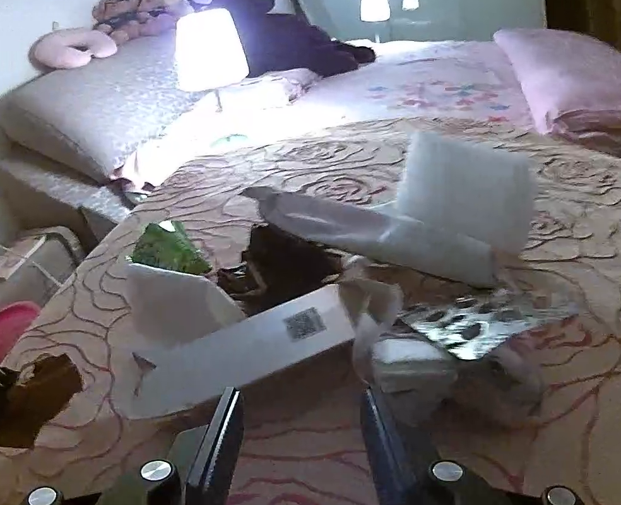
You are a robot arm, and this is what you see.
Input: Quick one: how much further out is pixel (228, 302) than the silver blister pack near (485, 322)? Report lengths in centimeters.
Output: Around 6 cm deeper.
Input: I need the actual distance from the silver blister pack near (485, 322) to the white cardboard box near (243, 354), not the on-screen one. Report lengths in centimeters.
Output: About 10 cm.
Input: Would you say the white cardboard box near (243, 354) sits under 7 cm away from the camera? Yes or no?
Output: no
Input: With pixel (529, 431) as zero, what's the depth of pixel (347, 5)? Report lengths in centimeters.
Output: It's 296 cm farther away.
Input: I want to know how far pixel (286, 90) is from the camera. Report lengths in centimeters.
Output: 121 cm or so.
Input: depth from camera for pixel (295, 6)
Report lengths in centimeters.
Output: It's roughly 300 cm from the lens.
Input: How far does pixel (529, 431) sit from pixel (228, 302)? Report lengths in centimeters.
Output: Roughly 15 cm.
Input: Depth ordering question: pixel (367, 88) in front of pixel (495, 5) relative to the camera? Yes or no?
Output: yes
